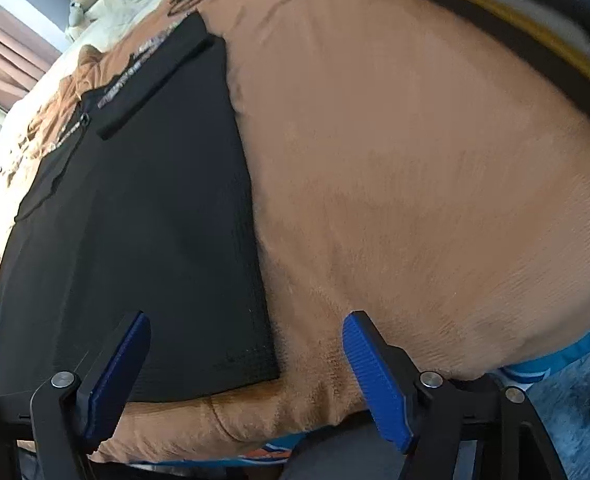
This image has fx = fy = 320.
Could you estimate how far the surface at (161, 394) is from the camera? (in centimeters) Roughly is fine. 19 centimetres
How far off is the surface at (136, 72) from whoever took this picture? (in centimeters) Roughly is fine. 45 centimetres
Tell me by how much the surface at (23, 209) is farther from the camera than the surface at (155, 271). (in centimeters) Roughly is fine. 27 centimetres
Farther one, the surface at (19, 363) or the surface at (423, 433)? the surface at (19, 363)
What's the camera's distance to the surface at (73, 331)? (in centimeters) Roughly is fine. 25 centimetres
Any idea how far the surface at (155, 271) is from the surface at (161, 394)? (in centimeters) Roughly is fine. 10 centimetres
